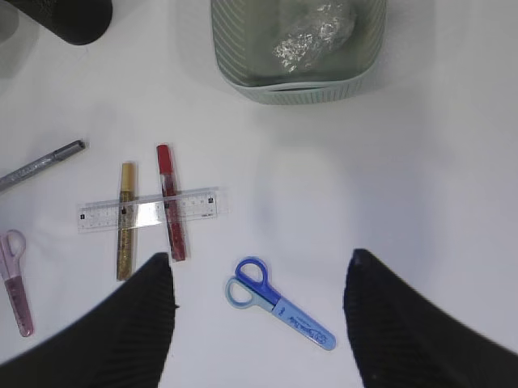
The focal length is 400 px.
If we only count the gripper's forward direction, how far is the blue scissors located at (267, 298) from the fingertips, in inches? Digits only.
8.7
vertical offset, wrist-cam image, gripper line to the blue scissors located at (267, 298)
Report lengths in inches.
down: 8.1
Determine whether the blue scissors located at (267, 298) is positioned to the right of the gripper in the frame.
yes
